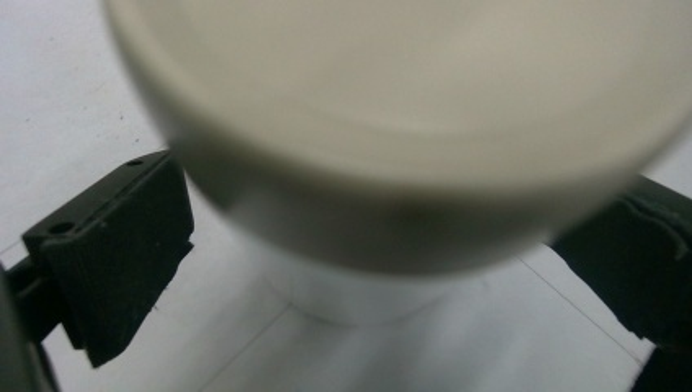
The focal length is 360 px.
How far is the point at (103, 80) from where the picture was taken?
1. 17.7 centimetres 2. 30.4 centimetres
1.
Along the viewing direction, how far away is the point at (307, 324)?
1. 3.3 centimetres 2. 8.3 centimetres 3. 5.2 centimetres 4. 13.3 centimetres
4.
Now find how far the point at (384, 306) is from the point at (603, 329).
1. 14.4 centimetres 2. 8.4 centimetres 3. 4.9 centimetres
2.
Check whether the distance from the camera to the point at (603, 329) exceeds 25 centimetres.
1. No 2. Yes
1.
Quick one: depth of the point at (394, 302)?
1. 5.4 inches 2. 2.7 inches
1.
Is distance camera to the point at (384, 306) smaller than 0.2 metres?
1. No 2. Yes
2.
